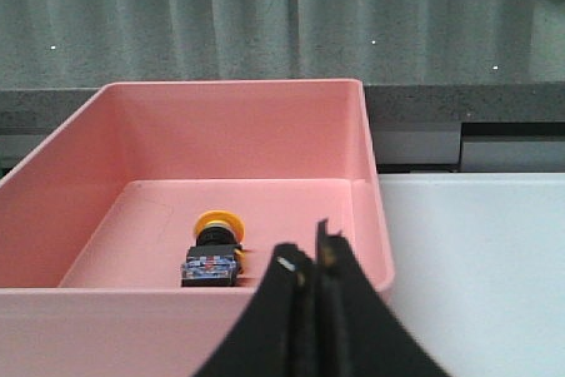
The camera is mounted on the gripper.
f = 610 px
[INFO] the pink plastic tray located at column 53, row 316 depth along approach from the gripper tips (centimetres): 14
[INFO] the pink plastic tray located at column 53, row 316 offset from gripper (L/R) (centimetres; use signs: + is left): 12
